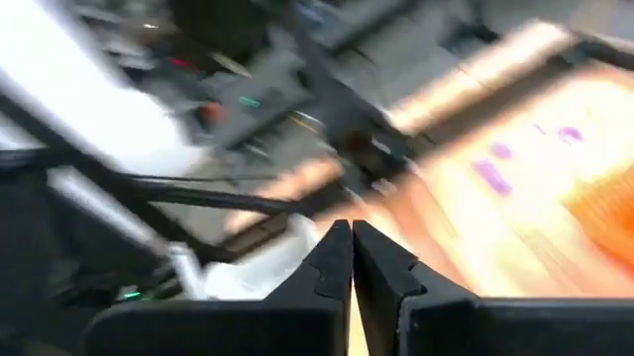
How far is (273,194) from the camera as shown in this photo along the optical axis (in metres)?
0.701

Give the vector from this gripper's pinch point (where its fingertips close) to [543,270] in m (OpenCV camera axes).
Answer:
(0.214, 0.076, 0.214)

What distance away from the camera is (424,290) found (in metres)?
0.061

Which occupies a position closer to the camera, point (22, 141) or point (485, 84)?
point (22, 141)

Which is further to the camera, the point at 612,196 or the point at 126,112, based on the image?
the point at 126,112

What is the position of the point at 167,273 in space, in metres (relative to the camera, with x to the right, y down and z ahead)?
(-0.333, 0.206, 0.683)

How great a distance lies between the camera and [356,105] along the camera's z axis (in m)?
0.483

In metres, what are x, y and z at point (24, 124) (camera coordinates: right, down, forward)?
(-0.389, -0.070, 0.412)

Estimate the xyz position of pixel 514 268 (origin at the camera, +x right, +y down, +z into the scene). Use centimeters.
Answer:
(20.5, 9.7, 33.9)

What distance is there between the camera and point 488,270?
352 mm

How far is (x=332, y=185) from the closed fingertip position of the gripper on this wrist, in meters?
0.478

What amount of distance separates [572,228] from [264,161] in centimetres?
259.6

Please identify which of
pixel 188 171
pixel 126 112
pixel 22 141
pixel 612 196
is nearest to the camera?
pixel 612 196

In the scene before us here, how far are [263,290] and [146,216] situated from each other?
0.226m

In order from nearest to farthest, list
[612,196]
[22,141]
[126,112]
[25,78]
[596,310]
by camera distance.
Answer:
[596,310], [612,196], [22,141], [25,78], [126,112]

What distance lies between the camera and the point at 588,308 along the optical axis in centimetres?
3.5

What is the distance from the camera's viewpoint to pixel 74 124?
2.632 meters

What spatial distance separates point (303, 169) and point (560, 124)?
0.462 m

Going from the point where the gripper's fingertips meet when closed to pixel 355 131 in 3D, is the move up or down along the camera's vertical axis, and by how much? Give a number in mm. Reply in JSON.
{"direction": "up", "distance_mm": 91}

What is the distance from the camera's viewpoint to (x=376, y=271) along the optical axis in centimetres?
7.1

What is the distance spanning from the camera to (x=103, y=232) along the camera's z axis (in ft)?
2.265

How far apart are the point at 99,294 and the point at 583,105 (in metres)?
0.878

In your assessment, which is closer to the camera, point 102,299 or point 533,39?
point 533,39

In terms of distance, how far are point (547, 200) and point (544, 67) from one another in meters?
0.258

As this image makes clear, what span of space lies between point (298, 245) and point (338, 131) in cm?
18.3

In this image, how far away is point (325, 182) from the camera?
1.986 ft

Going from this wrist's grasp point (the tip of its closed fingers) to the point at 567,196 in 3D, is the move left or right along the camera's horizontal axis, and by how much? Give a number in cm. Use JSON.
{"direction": "right", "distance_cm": 23.0}
